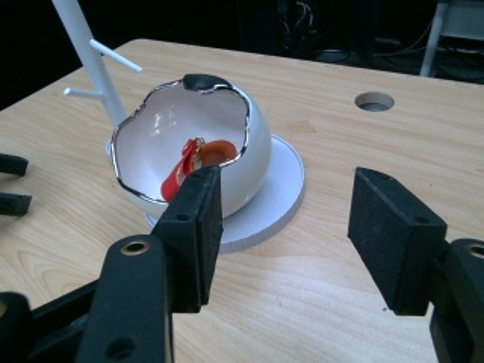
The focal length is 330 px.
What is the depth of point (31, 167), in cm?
41.9
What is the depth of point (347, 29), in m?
1.589
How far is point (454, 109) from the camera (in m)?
0.396
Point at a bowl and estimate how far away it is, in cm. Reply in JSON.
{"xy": [197, 124], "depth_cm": 33.8}
